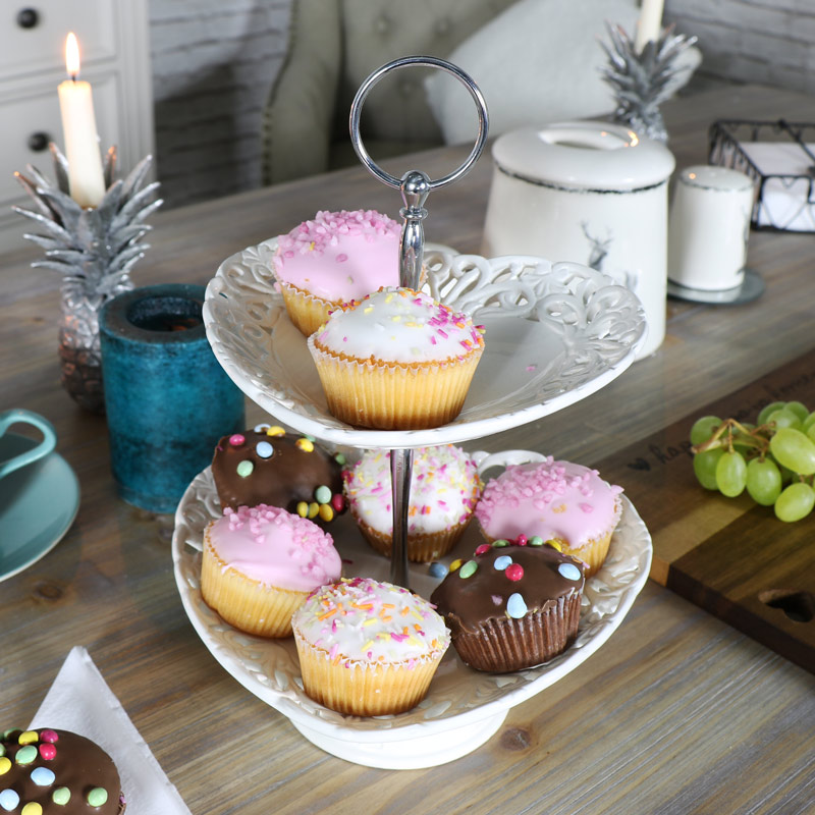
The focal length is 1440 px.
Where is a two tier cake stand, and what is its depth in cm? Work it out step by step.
Position in the image: (504, 393)
Edge pixels: (367, 760), (474, 83)
Size in pixels = √((474 − 367)² + (760 − 83)²) = 685 px
Real size ≈ 31.4 cm
Distance = focal length × real size / size in pixels = 1440 × 31.4 / 685 = 66.0 cm
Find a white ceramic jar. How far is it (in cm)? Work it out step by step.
Position in the image: (587, 205)
Edge pixels: (499, 138), (666, 268)
Size in pixels = √((666 − 499)² + (268 − 138)²) = 212 px
Real size ≈ 13.3 cm
Distance = focal length × real size / size in pixels = 1440 × 13.3 / 212 = 90.3 cm
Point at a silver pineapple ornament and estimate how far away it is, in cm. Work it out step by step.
Position in the image: (89, 258)
Edge pixels: (83, 406), (111, 148)
Size in pixels = √((111 − 83)² + (406 − 148)²) = 260 px
Real size ≈ 15.3 cm
Distance = focal length × real size / size in pixels = 1440 × 15.3 / 260 = 84.7 cm
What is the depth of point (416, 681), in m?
0.629
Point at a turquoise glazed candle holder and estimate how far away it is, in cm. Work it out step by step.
Position in the image: (162, 393)
Edge pixels: (158, 285), (168, 511)
Size in pixels = √((168 − 158)² + (511 − 285)²) = 226 px
Real size ≈ 12.3 cm
Distance = focal length × real size / size in pixels = 1440 × 12.3 / 226 = 78.4 cm
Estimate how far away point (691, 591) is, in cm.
75.5
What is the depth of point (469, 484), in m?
0.718
